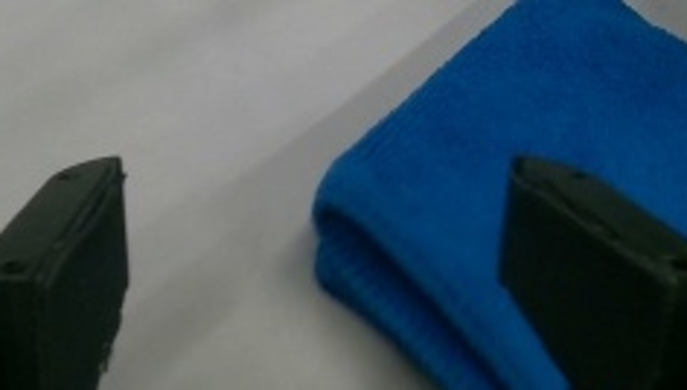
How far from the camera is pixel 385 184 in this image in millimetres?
164

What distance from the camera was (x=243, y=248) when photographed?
6.12 inches

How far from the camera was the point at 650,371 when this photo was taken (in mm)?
78

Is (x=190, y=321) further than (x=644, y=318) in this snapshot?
Yes

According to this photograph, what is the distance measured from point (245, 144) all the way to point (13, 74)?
0.213 feet

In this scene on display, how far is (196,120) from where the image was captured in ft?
0.551

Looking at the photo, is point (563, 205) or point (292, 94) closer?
point (563, 205)

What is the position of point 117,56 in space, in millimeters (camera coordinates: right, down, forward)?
(-63, -39, 169)

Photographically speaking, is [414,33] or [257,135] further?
[414,33]

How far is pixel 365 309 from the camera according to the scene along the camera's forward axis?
15.6 cm

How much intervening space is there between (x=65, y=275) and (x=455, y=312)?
102 mm

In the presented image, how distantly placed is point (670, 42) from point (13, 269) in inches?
9.07

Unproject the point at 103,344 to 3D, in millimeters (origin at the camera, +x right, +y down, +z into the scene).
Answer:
(-33, 21, 84)

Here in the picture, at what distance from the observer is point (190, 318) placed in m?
0.144

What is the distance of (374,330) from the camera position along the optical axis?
157mm

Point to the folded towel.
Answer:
[636, 196]

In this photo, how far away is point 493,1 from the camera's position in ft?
0.752

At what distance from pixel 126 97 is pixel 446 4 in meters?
0.116
